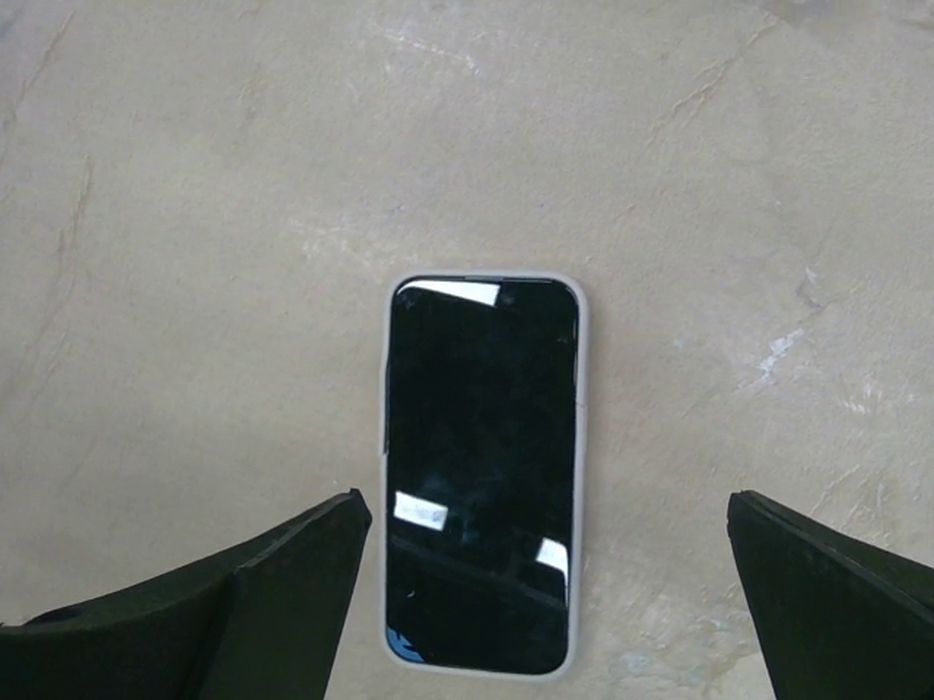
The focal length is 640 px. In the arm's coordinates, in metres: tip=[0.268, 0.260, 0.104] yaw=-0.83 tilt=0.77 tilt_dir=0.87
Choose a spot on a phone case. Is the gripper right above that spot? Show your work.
Phone case: at (581, 438)
Going straight down, the gripper lands at: (578, 420)
Gap right in the picture ≈ 0.001 m
Gap up in the picture ≈ -0.006 m
Picture right, in the arm's axes = (cos(yaw), sin(yaw)) = (cos(-0.83), sin(-0.83)) = (0.675, -0.738)
Picture up, in the arm's axes = (-sin(yaw), cos(yaw)) = (0.738, 0.675)
Move = gap right * picture right + gap up * picture up = 0.001 * (0.675, -0.738) + (-0.006) * (0.738, 0.675) = (-0.004, -0.005) m
New position = tip + move = (0.268, 0.260) + (-0.004, -0.005) = (0.264, 0.255) m
Length of the move = sqrt((-0.004)^2 + (-0.005)^2) = 0.006 m
Lined up (within 0.02 m)? 0.006 < 0.02, so yes
